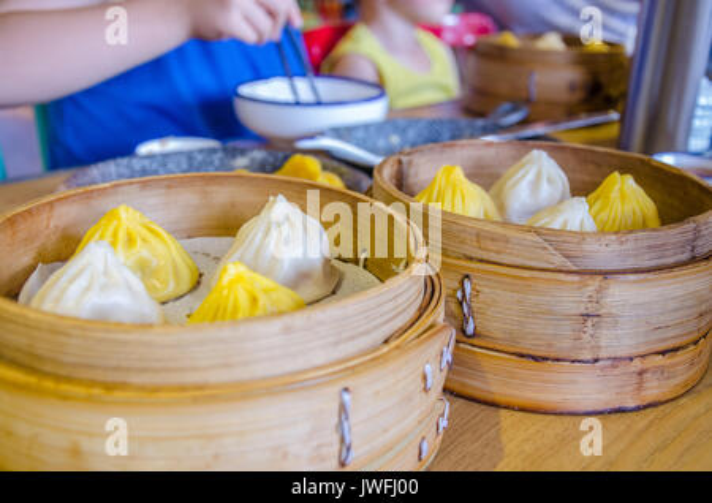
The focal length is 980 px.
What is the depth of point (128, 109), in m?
0.967
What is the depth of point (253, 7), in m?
0.764
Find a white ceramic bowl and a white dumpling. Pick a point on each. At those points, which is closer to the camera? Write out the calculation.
White ceramic bowl: at (307, 113), depth ≈ 74.5 cm
White dumpling: at (98, 290), depth ≈ 48.2 cm
Compare the depths: 48.2 < 74.5
Closer to the camera: white dumpling
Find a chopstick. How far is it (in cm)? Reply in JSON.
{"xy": [304, 64], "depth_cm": 86.2}
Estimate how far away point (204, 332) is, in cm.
43.8
